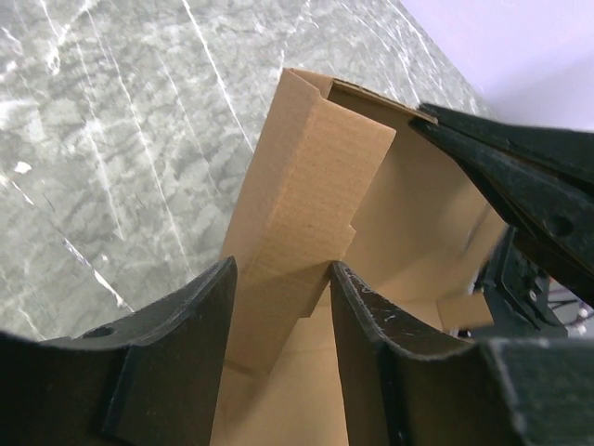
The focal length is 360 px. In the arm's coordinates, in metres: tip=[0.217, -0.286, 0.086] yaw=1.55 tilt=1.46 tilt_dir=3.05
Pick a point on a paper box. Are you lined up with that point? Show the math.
Paper box: pixel (311, 177)
Going straight down, the gripper lands at: (281, 268)
Error right in the picture ≈ -0.008 m, after correcting for the viewing angle (in raw pixels, the point is right of the landing spot)
Error up in the picture ≈ 0.019 m
Picture right, in the arm's axes = (cos(yaw), sin(yaw)) = (cos(1.55), sin(1.55)) = (0.021, 1.000)
Picture up, in the arm's axes = (-sin(yaw), cos(yaw)) = (-1.000, 0.021)
Move = error right × picture right + error up × picture up = -0.008 × (0.021, 1.000) + 0.019 × (-1.000, 0.021) = (-0.019, -0.008) m
New position = tip + move = (0.217, -0.286) + (-0.019, -0.008) = (0.198, -0.294) m
Length of the move = √((-0.019)² + (-0.008)²) = 0.021 m
Lined up (within 0.02 m)? 0.021 ≥ 0.02, so no
